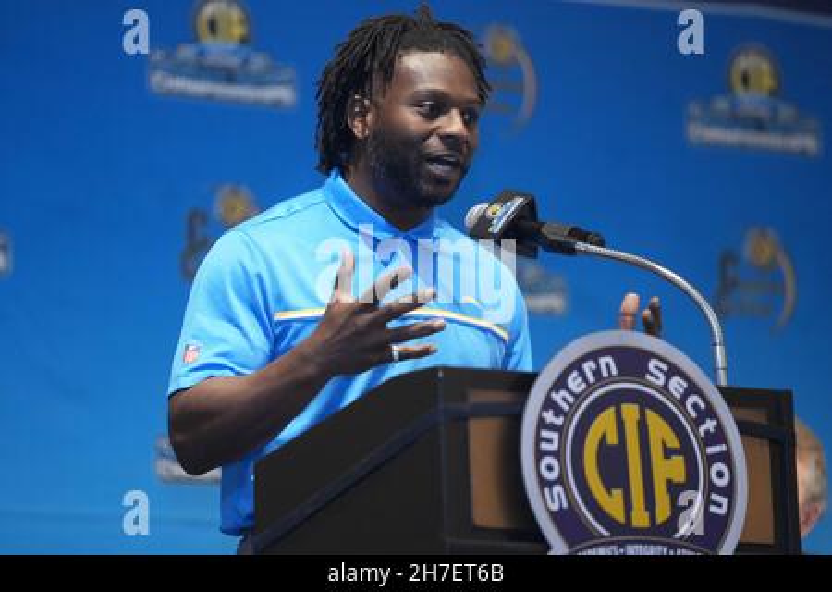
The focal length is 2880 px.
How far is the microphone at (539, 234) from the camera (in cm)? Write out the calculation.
Edge pixels: (483, 202), (603, 246)
Physical size across the view ~ 18.9 cm
Size in pixels = sqrt((603 - 483)**2 + (246 - 202)**2) = 128 px
Depth = focal length * physical size / size in pixels = 2880 * 18.9 / 128 = 425.2 cm
